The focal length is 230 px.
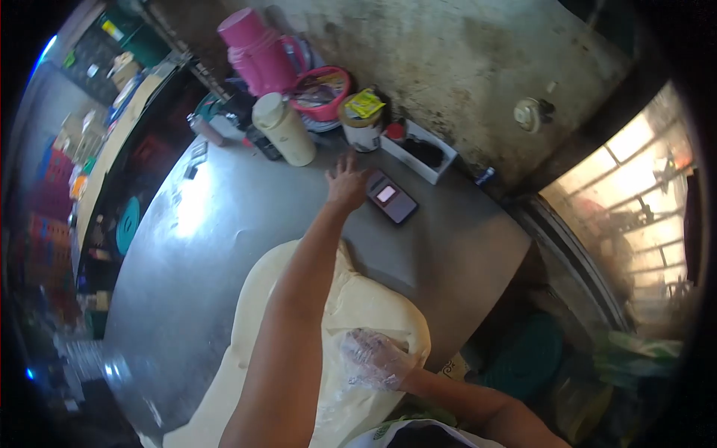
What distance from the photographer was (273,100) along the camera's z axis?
41.1 cm

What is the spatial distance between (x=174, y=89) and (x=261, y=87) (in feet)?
5.07

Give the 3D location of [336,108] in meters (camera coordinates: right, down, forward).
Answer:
(-0.038, -0.293, 0.511)

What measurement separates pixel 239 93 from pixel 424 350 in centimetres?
101.7

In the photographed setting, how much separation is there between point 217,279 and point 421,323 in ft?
1.89

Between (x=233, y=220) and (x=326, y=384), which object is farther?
(x=233, y=220)

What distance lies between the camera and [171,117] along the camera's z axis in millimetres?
1213

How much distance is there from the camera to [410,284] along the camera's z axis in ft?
1.65

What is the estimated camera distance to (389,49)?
0.36 m

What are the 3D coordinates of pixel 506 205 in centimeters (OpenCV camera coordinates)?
(41.3, -5.9, 51.1)

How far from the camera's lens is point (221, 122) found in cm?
68.0

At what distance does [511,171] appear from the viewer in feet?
1.35

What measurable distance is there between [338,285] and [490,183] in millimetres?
459

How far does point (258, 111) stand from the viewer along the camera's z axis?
0.42m

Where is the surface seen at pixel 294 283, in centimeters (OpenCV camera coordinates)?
(-7.8, 7.7, 30.1)

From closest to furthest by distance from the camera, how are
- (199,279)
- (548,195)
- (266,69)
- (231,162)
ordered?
(548,195)
(266,69)
(199,279)
(231,162)

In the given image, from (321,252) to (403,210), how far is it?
267mm

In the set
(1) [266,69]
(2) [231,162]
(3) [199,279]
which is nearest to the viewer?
(1) [266,69]

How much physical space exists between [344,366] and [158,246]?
0.81 m

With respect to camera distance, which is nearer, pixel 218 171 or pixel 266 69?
pixel 266 69

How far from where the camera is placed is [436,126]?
494 mm

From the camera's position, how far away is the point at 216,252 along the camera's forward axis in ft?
2.01

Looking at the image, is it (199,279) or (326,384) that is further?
(199,279)
